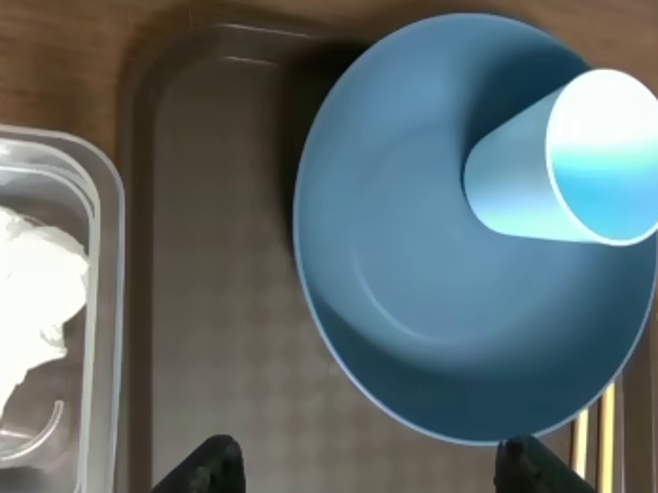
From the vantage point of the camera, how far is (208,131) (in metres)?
0.290

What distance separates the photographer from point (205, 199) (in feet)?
0.942

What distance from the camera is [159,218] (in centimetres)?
28.0

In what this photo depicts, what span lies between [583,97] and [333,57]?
123 millimetres

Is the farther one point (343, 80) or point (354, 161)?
point (354, 161)

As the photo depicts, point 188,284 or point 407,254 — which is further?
point 407,254

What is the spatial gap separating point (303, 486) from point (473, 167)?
0.180m

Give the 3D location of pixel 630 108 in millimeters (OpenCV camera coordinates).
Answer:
(139, -63, 273)

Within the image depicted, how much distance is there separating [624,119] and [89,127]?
24.1cm

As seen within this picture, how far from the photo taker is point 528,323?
33.2cm

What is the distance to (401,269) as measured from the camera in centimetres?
31.6

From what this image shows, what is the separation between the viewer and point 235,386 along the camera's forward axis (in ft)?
0.941

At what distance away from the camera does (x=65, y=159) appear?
0.597 feet

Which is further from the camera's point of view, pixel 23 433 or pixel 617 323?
pixel 617 323

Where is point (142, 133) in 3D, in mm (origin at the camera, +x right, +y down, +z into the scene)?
(-82, -50, 279)

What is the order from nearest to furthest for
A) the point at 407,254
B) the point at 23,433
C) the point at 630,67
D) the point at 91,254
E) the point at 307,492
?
the point at 91,254
the point at 23,433
the point at 307,492
the point at 407,254
the point at 630,67

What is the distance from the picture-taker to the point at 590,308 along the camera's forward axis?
1.062ft

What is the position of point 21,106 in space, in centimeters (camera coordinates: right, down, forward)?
(-12.8, -5.9, 26.6)

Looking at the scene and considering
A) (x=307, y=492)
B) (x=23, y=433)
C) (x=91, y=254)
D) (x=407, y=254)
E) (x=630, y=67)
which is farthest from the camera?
(x=630, y=67)

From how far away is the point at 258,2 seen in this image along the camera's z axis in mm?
303

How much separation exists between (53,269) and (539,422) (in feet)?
0.725

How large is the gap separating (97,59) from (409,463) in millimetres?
244

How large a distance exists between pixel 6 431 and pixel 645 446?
0.342 m
